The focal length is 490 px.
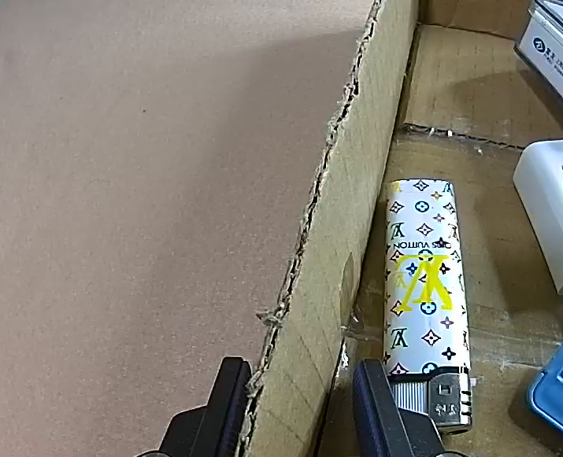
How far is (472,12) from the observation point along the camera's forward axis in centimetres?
20.6

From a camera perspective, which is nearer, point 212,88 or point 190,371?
point 190,371

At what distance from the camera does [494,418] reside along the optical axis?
11.6cm

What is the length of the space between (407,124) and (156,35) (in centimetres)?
15.0

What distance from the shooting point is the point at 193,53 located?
23.1 centimetres

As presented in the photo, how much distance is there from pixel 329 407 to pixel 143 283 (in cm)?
7.5

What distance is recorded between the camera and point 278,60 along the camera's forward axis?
0.219 m

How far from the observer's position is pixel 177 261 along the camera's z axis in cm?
16.4

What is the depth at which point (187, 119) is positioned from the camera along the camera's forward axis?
0.202m

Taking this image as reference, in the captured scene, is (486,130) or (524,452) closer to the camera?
(524,452)

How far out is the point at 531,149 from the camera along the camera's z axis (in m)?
0.142

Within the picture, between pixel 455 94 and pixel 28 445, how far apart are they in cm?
20.7

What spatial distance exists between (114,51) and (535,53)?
0.209m

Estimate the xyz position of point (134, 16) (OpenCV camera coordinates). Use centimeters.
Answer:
(-8.9, -12.8, 26.2)

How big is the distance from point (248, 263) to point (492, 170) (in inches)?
3.71

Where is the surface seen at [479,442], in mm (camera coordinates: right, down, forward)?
(53, 58, 113)

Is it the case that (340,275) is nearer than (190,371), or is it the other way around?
(340,275)

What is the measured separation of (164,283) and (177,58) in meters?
0.126

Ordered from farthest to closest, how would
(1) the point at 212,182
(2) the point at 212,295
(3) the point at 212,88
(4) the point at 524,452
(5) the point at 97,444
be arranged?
1. (3) the point at 212,88
2. (1) the point at 212,182
3. (2) the point at 212,295
4. (5) the point at 97,444
5. (4) the point at 524,452

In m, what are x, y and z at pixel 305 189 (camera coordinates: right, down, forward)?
(0.008, -0.014, 0.174)

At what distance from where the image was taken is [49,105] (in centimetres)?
22.3

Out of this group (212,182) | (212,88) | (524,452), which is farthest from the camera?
(212,88)

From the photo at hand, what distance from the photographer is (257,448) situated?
0.073m
